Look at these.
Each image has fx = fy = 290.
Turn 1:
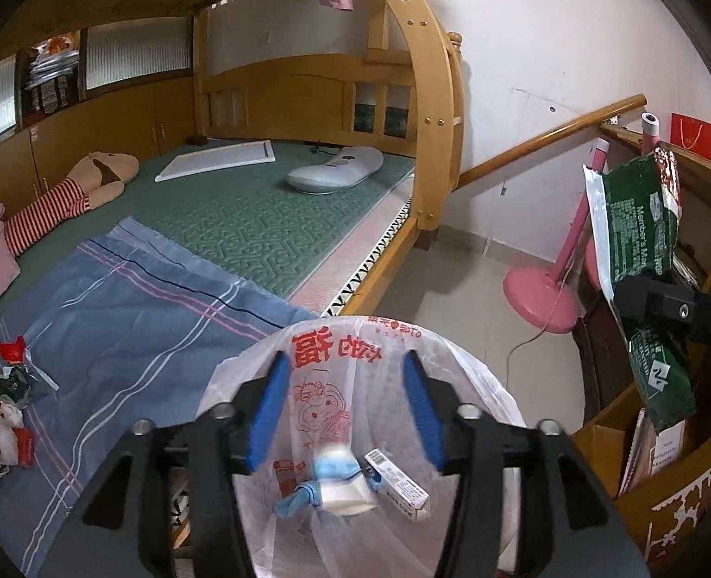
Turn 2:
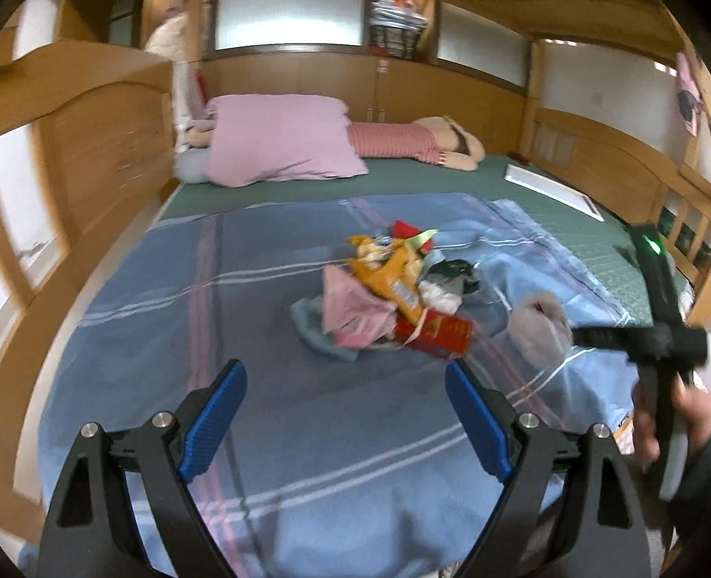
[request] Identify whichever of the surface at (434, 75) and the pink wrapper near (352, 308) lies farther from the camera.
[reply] That's the surface at (434, 75).
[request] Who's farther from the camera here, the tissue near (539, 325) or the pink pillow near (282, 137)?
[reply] The pink pillow is further away.
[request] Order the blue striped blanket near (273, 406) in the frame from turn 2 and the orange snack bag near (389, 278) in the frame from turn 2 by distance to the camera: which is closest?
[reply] The blue striped blanket, I think.
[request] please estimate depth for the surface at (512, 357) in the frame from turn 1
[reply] Roughly 79.9 cm.
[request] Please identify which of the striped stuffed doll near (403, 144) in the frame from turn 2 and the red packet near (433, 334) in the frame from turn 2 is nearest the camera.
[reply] I'd say the red packet.
